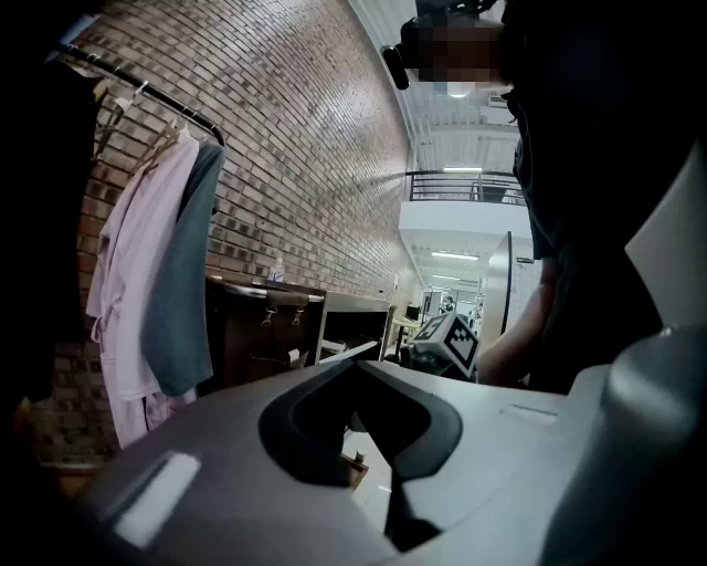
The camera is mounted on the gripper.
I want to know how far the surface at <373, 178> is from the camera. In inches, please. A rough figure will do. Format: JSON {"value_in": 75}
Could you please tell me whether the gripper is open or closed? It looks closed or nearly closed.
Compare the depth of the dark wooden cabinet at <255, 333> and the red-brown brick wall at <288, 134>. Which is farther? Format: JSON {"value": "red-brown brick wall"}
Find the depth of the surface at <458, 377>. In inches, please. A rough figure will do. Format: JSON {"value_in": 6}
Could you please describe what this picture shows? A wide-angle view from a gripper shows a room with a brick wall, clothes hanging on a black rail, dark furniture along the wall, and a person in dark clothing on the right.
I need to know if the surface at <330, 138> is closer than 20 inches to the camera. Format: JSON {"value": false}
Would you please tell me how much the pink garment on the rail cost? I'm afraid I can't tell its price from the photo.
